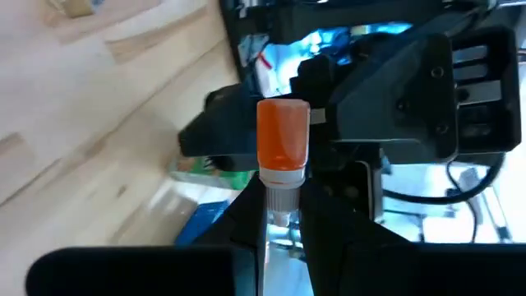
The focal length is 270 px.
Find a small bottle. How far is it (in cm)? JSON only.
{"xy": [283, 113], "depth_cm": 9.5}
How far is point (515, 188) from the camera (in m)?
2.436
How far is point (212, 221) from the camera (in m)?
0.451
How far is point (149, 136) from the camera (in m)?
0.379
